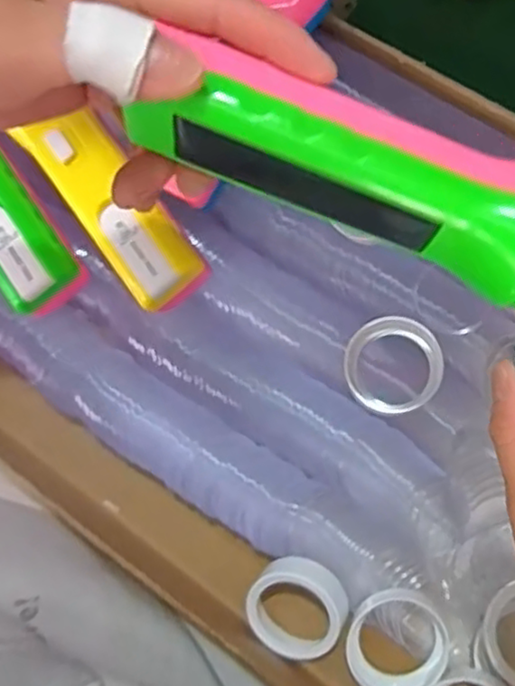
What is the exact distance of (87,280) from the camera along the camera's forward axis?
1.431ft

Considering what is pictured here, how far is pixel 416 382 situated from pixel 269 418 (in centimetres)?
9.0

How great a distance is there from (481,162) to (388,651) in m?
0.279

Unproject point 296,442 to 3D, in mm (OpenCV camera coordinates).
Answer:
(27, 58, 395)

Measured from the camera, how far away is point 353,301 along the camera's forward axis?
0.403 meters

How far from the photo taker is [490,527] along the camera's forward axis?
358 mm

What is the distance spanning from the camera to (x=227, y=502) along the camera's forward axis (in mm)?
389

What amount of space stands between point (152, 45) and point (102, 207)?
8.18 inches

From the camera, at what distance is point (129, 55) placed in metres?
0.200

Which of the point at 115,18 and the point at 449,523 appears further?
the point at 449,523

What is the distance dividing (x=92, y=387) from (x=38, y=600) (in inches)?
4.87

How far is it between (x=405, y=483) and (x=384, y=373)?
63mm

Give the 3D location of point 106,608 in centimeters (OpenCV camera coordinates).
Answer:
(-6.9, 13.2, 36.1)

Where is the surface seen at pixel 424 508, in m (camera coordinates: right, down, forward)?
(0.096, 0.092, 0.364)

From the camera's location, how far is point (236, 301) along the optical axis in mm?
415

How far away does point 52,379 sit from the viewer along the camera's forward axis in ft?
1.427

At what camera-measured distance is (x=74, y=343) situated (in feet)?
1.432

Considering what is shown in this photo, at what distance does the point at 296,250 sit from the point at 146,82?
0.741 feet

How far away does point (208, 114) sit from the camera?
219 mm
